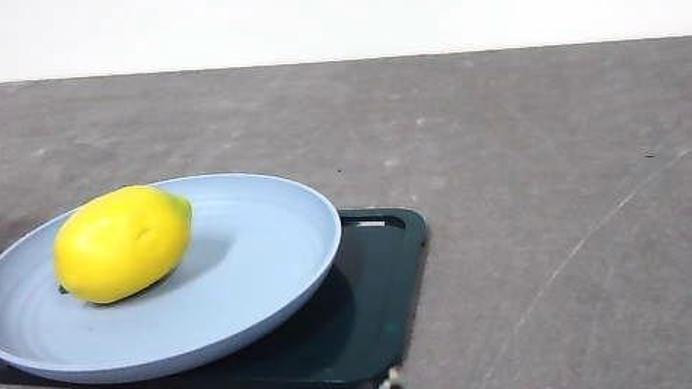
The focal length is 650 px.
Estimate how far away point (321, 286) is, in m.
0.370
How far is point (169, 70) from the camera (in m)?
0.774
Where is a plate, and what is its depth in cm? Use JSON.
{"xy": [267, 232], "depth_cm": 41.2}
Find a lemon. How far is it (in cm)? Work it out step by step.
Pixel: (127, 238)
Edges: (57, 274), (190, 208)
Apparent size = √((190 − 57)² + (274 − 208)²) = 148 px
Physical size ≈ 7.7 cm
Depth = focal length × physical size ÷ apparent size = 650 × 7.7 ÷ 148 = 33.8 cm
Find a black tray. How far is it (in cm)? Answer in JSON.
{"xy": [344, 340], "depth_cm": 32.8}
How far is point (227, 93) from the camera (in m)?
0.686
